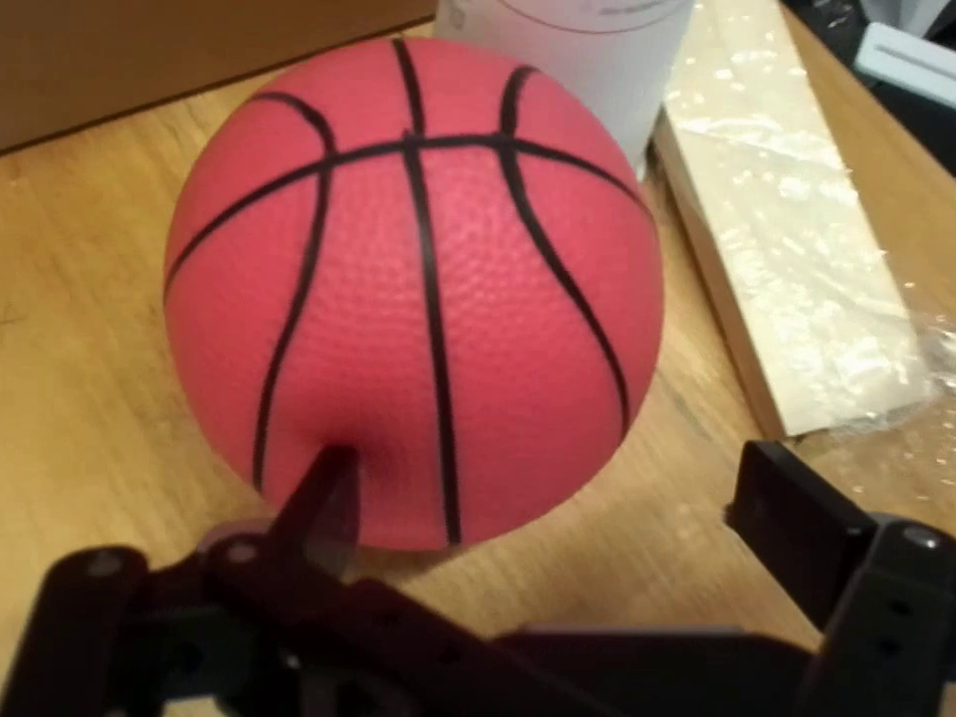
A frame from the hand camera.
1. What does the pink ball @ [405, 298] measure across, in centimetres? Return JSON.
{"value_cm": 10.6}
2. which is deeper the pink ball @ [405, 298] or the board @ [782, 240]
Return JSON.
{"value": "board"}
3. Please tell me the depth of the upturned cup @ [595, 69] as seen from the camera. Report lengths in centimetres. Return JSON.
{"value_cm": 19.1}
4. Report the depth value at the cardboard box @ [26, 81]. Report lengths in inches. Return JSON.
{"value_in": 9.2}
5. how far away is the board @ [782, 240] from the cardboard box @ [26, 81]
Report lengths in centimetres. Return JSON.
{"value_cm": 24.6}
